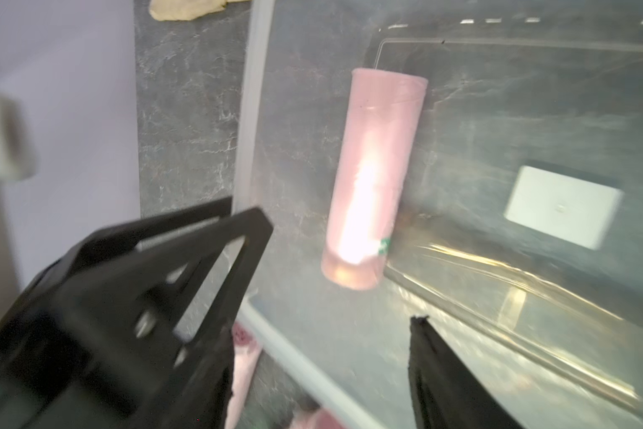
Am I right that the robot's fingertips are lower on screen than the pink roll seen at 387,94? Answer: Yes.
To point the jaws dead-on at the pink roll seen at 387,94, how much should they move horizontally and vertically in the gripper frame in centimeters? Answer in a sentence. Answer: Jog 3.5 centimeters to the right and 5.9 centimeters up.
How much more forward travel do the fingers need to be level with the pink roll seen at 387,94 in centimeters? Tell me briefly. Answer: Something like 8.5 centimeters.
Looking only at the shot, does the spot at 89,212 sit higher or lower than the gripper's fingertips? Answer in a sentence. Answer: In the shot, the spot at 89,212 appears higher than the gripper's fingertips.
